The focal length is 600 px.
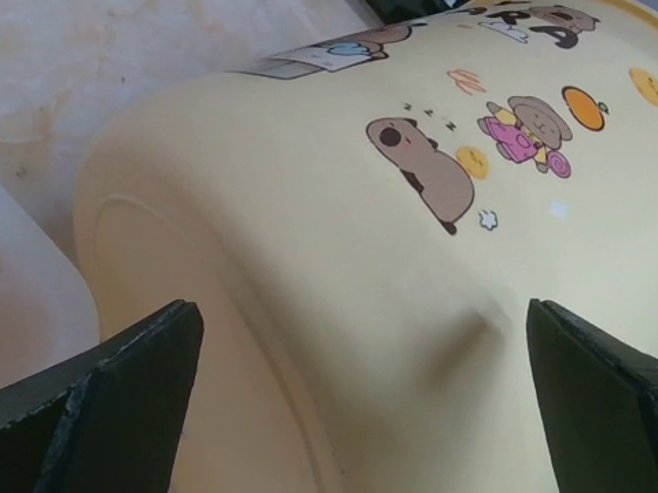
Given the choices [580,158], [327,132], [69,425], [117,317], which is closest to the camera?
[69,425]

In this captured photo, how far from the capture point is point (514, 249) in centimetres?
16.0

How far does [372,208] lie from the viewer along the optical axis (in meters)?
0.149

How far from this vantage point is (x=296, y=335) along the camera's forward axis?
13.9 centimetres

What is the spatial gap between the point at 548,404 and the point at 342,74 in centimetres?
11.1

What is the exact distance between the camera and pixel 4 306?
199 mm

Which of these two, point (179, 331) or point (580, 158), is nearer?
point (179, 331)

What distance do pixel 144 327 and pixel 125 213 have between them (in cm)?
7.2

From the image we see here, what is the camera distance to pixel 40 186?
316 millimetres

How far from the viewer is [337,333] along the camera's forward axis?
139mm

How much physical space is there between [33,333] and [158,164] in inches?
3.13

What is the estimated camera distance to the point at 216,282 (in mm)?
154

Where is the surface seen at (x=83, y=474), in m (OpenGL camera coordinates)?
(-0.036, -0.034, -0.090)

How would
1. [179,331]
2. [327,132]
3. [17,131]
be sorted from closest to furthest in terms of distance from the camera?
[179,331] → [327,132] → [17,131]

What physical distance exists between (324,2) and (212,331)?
1.284ft

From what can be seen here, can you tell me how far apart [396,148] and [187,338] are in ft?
0.239

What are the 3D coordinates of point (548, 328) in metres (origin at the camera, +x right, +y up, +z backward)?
(0.049, -0.018, -0.129)

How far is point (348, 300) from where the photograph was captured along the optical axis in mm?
141

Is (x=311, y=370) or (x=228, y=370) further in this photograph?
(x=228, y=370)

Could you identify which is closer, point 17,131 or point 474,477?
point 474,477

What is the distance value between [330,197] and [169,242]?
1.99 inches

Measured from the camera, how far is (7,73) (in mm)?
327

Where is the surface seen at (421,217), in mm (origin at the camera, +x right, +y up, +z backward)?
(24, 7, -152)
